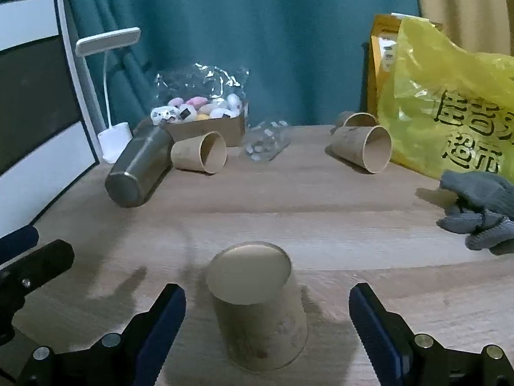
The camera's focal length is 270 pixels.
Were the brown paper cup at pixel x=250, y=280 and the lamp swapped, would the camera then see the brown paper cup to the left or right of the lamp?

Left.

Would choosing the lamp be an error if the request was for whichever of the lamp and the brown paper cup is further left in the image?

No.

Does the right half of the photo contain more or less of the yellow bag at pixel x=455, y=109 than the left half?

More.

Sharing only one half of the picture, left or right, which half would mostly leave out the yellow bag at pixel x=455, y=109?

Left.

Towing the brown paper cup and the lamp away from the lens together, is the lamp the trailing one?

No.

